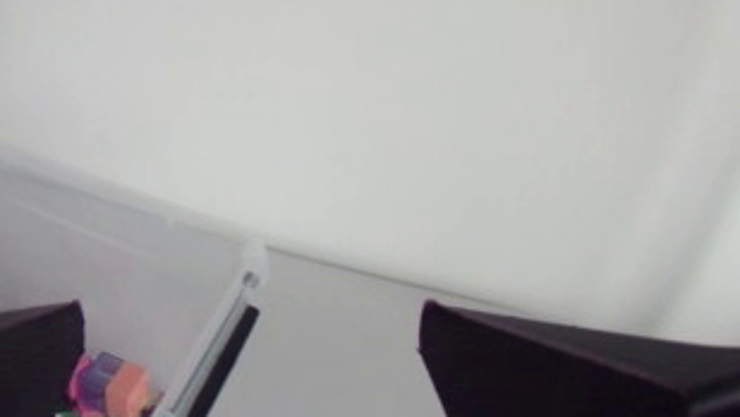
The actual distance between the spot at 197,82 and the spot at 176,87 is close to 1 inch.
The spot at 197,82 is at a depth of 22 inches.
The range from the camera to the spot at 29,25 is 20 inches.
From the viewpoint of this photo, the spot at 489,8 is 21 inches away.
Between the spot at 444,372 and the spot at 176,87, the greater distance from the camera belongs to the spot at 176,87.
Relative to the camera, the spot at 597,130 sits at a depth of 23 inches.
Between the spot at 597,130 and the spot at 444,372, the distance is 22 inches.
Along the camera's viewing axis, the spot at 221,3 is 20 inches out.
